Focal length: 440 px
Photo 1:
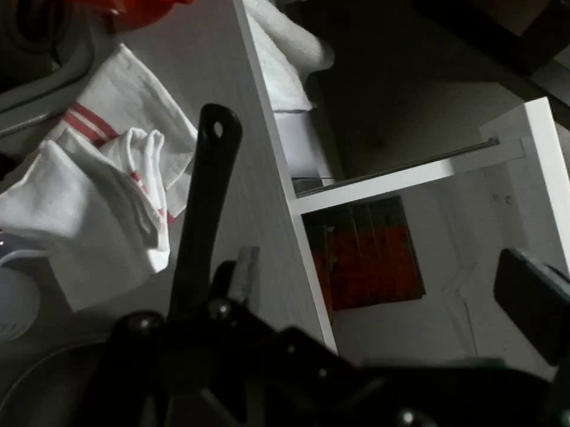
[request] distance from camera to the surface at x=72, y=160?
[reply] 373 mm
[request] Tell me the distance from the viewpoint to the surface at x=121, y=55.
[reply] 385 mm
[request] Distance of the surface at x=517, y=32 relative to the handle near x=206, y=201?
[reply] 1130 mm
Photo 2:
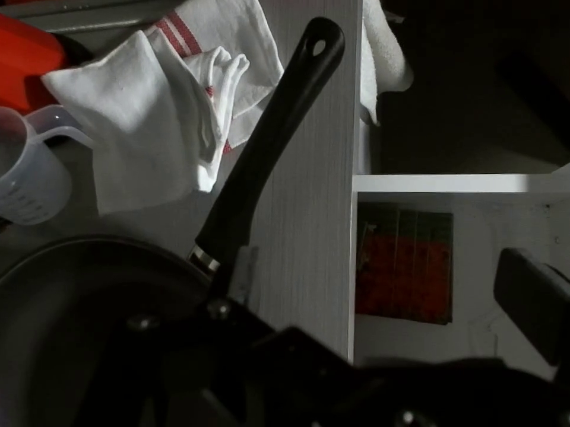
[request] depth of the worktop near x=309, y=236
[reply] 350 mm
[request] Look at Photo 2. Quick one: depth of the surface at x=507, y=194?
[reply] 404 mm
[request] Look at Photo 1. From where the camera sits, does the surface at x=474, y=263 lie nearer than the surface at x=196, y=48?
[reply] no
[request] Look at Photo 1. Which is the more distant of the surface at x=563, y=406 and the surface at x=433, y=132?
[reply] the surface at x=433, y=132
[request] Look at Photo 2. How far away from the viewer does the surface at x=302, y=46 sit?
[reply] 280 mm
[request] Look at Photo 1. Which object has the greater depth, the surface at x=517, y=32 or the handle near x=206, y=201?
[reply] the surface at x=517, y=32
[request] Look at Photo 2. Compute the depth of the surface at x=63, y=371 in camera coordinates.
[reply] 397 mm
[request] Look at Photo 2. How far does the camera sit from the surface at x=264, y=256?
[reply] 359 mm
